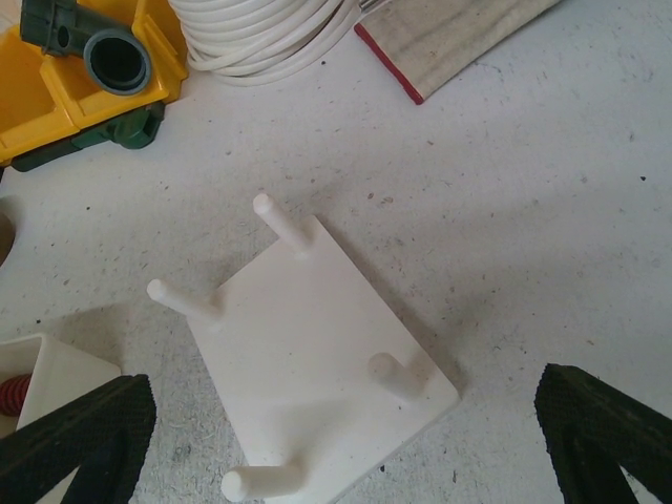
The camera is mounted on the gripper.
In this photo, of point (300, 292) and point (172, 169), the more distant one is point (172, 169).
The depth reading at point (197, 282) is 325 mm.
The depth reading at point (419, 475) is 212 mm.
